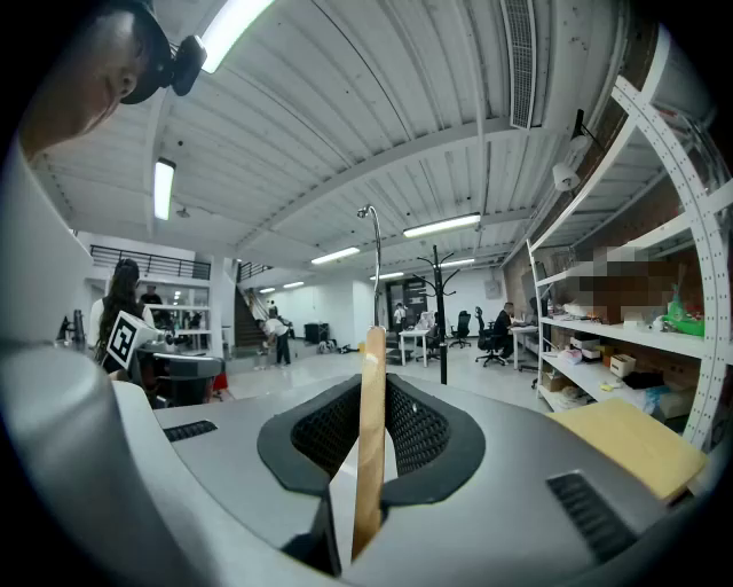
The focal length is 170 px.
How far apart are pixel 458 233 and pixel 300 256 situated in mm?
4032

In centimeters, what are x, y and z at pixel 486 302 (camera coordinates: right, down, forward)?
(388.8, 33.2, 537.2)

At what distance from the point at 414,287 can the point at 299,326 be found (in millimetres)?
4414

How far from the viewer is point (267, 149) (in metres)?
1.319

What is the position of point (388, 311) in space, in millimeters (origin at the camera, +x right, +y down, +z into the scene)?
(530, 653, 5962)

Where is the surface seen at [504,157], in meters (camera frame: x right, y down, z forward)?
(1.547, -1.595, 1.435)

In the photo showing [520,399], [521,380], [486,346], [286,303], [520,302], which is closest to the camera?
[520,399]

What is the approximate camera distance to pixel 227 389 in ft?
7.585

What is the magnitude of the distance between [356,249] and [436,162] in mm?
2016

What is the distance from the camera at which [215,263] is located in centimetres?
300.4

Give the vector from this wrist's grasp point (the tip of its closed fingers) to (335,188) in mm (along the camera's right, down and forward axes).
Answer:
(-449, -1280, 1734)

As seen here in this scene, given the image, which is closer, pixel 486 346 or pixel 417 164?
pixel 417 164

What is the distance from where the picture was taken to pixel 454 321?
582.9 centimetres

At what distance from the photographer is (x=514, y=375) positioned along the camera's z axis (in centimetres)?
228.3

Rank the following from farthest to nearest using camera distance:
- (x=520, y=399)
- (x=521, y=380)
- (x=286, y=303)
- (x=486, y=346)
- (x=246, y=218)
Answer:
(x=286, y=303) → (x=486, y=346) → (x=246, y=218) → (x=521, y=380) → (x=520, y=399)

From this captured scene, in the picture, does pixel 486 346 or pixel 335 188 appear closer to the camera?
pixel 335 188

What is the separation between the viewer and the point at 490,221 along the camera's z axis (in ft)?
8.965

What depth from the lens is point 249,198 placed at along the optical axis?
79.47 inches

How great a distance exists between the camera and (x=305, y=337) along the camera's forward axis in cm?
599.4

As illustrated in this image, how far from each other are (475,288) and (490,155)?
4.885 m

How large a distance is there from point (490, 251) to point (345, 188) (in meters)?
4.435

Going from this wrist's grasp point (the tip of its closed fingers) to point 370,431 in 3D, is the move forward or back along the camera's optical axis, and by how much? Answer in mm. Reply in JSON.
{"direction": "back", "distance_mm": 26}

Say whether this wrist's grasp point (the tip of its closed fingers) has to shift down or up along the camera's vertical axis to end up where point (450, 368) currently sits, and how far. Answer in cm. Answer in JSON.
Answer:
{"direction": "down", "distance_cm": 153.6}

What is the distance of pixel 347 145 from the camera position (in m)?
1.440

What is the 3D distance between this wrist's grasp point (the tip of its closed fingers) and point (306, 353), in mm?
5853

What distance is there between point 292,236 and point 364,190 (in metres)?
1.940
